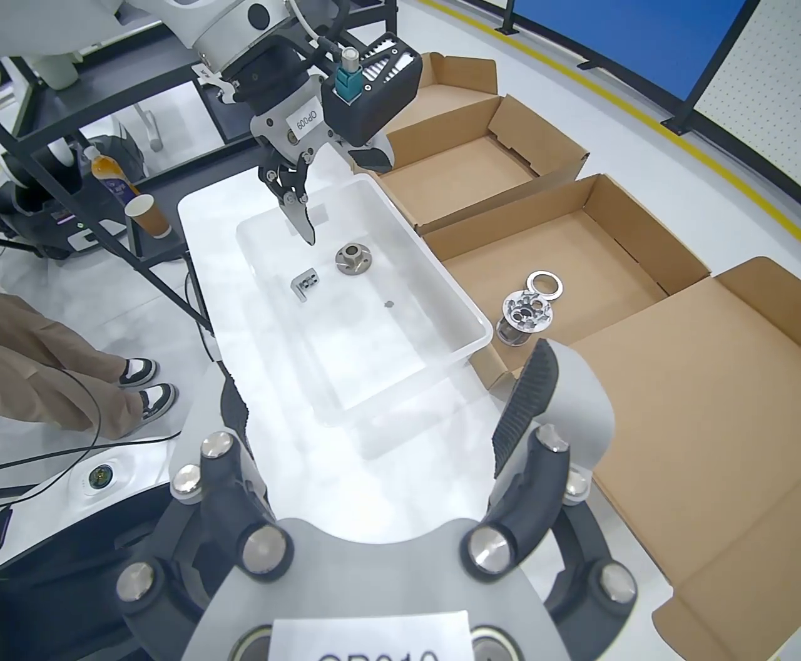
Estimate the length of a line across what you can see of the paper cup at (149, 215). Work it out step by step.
Actual size: about 15.3 cm
Edges: (133, 199), (167, 233)
Size in the image = sqrt((167 - 133)^2 + (233 - 199)^2) = 48 px
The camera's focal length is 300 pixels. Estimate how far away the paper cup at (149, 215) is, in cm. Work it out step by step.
Depth = focal length * actual size / size in the image = 300 * 15.3 / 48 = 95.6 cm
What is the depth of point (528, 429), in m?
0.081
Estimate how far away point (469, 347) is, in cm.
29.4
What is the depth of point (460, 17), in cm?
237.2
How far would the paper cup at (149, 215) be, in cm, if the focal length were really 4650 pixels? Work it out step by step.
Depth = focal length * actual size / size in the image = 4650 * 15.3 / 48 = 1482.2 cm
